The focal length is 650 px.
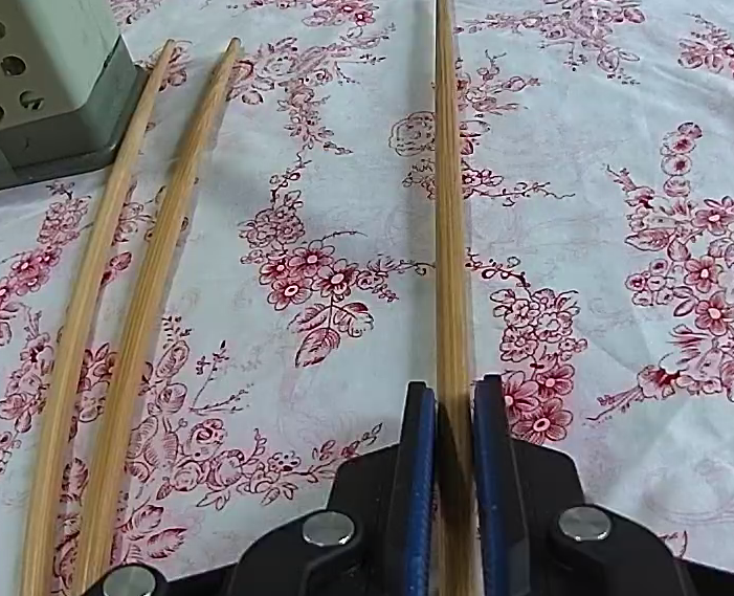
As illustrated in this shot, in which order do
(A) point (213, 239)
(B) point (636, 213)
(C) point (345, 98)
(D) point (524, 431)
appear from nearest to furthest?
(D) point (524, 431) → (B) point (636, 213) → (A) point (213, 239) → (C) point (345, 98)

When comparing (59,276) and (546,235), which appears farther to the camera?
(59,276)

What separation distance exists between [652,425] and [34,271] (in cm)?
17.6

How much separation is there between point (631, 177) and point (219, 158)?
12.4 centimetres

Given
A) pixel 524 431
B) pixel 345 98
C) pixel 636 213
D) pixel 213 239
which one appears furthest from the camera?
pixel 345 98

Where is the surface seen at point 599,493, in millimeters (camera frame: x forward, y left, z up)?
(117, -44, -39)

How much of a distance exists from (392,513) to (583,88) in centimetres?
15.6

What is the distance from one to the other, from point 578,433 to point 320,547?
67mm

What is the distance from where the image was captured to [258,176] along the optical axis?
190mm

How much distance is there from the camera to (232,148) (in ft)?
0.655

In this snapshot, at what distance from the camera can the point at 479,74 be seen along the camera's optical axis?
202 millimetres

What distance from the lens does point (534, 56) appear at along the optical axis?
0.672 ft

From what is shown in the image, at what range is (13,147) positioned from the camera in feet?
0.656

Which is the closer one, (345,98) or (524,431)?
(524,431)

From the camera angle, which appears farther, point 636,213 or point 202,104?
point 202,104

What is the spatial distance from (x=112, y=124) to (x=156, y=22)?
0.083 meters

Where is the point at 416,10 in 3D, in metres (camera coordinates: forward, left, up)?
(0.233, -0.017, 0.111)

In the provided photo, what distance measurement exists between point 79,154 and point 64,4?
52mm

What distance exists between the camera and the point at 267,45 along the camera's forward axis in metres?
0.234

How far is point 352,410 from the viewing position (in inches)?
5.46

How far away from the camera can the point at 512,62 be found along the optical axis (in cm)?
20.4

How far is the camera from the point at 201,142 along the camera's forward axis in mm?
201

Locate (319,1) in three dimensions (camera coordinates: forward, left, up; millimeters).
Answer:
(248, 22, 122)
